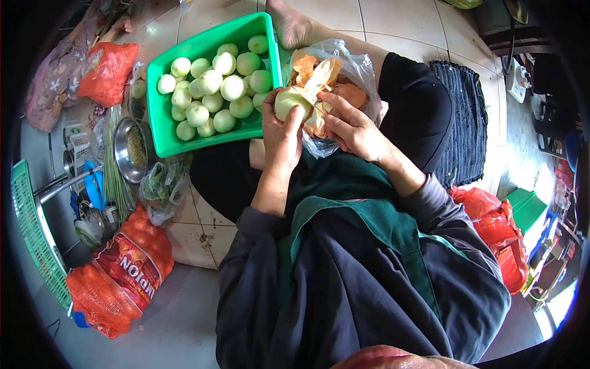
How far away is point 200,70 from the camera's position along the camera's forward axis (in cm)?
39.3

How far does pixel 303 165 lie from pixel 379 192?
0.596 feet

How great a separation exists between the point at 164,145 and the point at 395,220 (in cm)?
57.3

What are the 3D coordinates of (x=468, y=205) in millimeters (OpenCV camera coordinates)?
(526, 49, 417)

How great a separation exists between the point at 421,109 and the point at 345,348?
1.232 feet

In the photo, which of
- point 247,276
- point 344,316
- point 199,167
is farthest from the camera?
point 199,167

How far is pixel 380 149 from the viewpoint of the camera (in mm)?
248

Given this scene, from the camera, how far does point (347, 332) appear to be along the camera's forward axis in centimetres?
12.2

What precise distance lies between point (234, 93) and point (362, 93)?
0.932 ft

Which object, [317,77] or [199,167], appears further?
[199,167]

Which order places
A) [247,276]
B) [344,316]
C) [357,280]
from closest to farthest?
[344,316]
[357,280]
[247,276]

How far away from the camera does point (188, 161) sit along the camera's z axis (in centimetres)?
51.3

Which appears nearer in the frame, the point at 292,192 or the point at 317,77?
the point at 317,77

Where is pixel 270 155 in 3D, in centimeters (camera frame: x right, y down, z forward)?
(-4.8, -5.4, 28.9)

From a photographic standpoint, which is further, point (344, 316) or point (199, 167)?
point (199, 167)

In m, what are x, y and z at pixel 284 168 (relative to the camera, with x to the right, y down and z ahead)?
(-0.026, -0.035, 0.303)

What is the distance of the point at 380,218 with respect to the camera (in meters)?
0.250

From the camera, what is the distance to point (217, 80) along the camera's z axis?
36.0 centimetres

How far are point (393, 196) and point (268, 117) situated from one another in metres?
0.273

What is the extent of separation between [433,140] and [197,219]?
77.2 cm

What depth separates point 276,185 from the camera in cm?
31.2

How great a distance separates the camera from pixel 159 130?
40.5cm

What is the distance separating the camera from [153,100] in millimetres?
365
